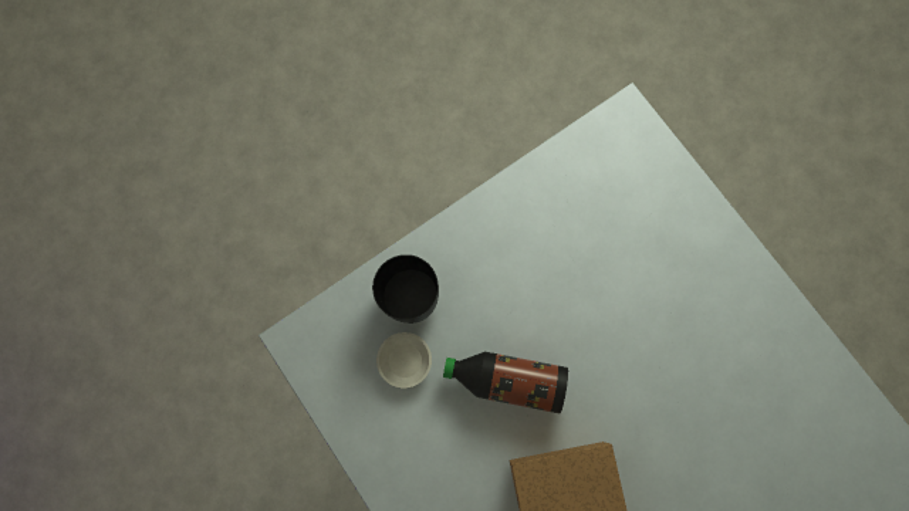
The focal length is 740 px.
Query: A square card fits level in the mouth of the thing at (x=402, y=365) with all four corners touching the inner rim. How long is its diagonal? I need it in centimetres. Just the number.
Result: 7
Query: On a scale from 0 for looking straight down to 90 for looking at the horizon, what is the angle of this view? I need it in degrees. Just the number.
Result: 12
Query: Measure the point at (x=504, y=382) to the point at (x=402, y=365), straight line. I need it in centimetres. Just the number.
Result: 17
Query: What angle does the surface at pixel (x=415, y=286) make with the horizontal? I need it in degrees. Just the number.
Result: 0
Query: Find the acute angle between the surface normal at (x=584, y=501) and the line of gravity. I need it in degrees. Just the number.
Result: 0
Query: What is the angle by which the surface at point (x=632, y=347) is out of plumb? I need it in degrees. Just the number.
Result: 90
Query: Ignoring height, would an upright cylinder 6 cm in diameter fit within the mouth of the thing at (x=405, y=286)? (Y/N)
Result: Y.
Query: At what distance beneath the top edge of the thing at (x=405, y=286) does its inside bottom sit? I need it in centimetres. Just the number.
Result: 9
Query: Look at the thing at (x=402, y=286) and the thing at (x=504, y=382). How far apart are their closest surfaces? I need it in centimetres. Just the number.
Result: 7
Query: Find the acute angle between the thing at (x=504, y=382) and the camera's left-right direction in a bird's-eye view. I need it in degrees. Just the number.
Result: 11
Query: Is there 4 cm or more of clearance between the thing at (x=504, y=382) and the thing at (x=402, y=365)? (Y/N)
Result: N.
